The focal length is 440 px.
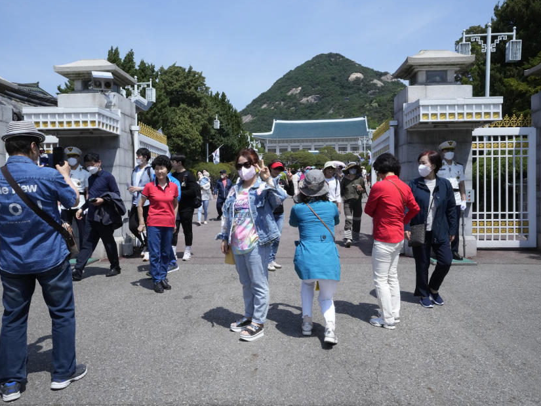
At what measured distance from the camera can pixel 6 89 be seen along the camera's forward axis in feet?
28.2

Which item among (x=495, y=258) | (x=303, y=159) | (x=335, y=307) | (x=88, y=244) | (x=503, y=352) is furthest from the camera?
(x=303, y=159)

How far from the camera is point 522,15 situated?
17.7 m

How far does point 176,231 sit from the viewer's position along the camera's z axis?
7580 mm

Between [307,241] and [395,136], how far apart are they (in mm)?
5290

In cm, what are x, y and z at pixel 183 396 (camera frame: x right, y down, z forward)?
(-60, 135, 307)

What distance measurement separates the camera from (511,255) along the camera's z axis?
8048 mm

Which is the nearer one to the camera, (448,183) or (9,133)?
(9,133)

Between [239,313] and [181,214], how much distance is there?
3122 mm

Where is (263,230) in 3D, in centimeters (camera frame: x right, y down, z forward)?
(-7, 26, 420)

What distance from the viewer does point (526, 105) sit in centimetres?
1676

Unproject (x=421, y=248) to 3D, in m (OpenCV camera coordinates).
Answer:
(1.77, 0.53, 5.13)

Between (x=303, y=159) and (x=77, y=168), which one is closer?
(x=77, y=168)

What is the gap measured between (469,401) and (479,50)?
79.6 ft

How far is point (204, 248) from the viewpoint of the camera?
30.3 feet

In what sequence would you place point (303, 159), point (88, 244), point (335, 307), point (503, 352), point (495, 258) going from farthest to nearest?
point (303, 159) → point (495, 258) → point (88, 244) → point (335, 307) → point (503, 352)

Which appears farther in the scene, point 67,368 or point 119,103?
point 119,103

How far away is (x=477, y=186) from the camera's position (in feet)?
25.8

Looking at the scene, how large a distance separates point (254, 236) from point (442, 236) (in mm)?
2348

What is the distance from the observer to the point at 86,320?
465cm

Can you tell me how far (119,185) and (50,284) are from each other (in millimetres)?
5355

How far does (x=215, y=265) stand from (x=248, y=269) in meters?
3.32

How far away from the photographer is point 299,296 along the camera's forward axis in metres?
5.59
